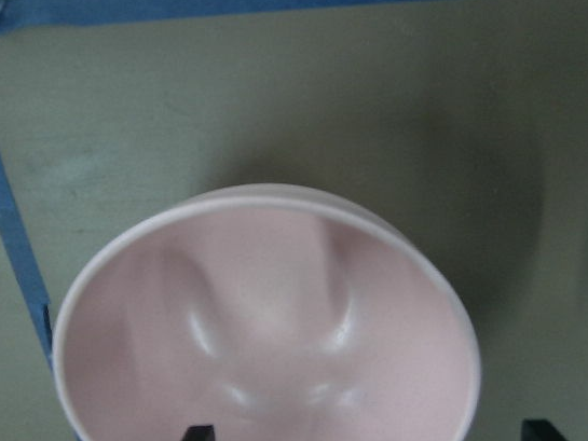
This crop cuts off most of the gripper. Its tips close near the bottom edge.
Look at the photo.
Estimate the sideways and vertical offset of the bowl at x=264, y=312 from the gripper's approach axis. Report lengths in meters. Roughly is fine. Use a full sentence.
The in-plane displacement from the gripper axis to the bowl at x=264, y=312 amounts to 0.04 meters to the left and 0.03 meters up.
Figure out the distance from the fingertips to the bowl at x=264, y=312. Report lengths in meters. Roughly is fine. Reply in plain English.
Straight-line range from the fingertips to the bowl at x=264, y=312: 0.06 meters.
